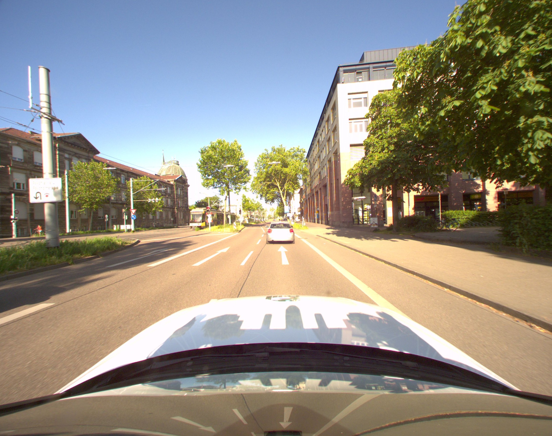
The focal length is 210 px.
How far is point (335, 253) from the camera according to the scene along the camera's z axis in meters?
9.14

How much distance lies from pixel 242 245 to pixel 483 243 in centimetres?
1131

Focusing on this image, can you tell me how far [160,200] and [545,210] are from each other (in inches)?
2203

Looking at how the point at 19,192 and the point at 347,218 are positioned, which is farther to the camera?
the point at 19,192

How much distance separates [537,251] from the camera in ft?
19.9

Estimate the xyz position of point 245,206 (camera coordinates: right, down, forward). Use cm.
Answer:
(-960, -277, 5838)

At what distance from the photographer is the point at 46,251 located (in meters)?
7.41

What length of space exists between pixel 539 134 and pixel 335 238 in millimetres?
10391

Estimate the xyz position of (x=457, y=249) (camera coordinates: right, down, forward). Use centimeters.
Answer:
(674, 122, 783)

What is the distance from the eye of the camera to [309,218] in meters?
63.8

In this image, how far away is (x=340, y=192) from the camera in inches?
1054

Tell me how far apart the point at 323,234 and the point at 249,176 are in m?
16.6

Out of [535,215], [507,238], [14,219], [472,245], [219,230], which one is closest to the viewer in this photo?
[535,215]

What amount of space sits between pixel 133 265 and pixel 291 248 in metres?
6.67

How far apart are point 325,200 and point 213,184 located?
20199 mm

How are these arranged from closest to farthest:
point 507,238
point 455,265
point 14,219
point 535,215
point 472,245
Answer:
1. point 455,265
2. point 535,215
3. point 507,238
4. point 472,245
5. point 14,219

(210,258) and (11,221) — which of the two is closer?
(210,258)

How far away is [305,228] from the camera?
28288mm

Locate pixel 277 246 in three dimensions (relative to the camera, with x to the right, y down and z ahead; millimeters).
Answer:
(-122, 1656, 11534)

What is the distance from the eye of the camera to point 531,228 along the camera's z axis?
6248 millimetres

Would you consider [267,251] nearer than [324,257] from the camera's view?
No

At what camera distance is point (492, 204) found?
24572 mm

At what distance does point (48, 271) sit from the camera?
653 centimetres
